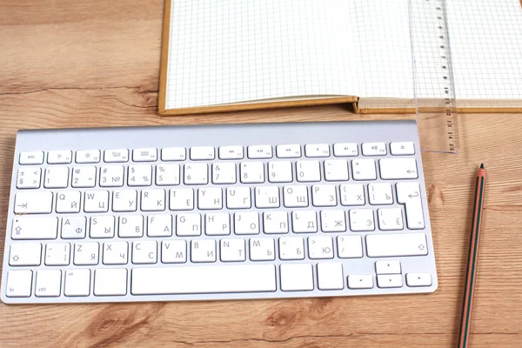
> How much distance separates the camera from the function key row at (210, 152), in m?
0.493
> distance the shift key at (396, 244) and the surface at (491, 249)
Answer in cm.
6.6
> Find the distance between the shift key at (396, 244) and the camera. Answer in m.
0.471
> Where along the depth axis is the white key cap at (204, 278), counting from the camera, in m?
0.465
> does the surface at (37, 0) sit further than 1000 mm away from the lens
No.
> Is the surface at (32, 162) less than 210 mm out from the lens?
No.
